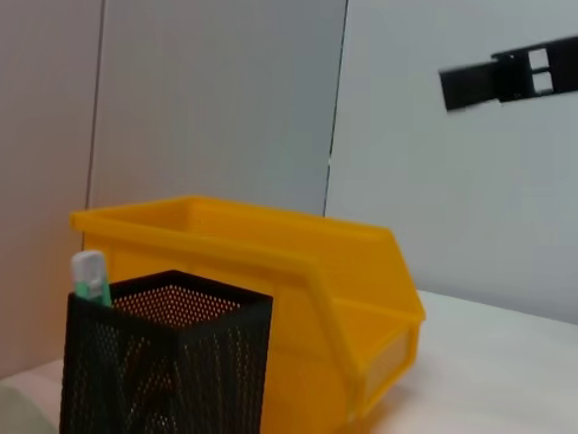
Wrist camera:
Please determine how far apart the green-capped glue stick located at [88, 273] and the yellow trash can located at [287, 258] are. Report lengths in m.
0.118 meters

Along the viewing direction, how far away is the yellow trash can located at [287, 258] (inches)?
16.9 inches

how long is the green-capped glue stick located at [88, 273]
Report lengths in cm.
2.5 centimeters

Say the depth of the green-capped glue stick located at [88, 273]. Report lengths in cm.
34.9 centimeters

